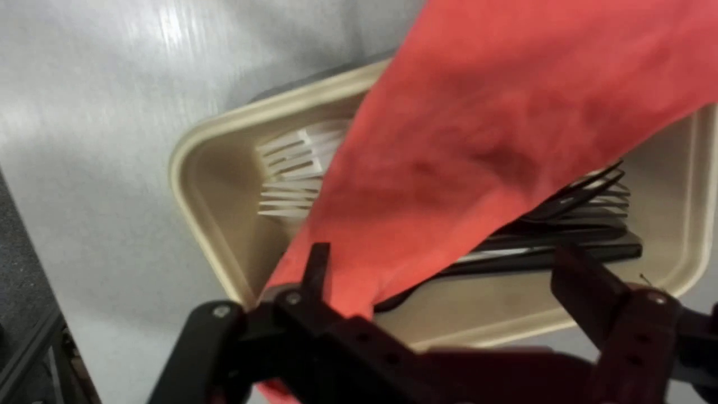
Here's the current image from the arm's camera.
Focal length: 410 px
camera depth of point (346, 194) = 16.0 cm.
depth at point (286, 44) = 18.8 cm.
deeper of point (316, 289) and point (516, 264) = Point (516, 264).
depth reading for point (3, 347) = 111.9 cm.
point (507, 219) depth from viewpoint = 18.3 cm.
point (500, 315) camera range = 22.5 cm.
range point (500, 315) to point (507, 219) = 7.0 cm.
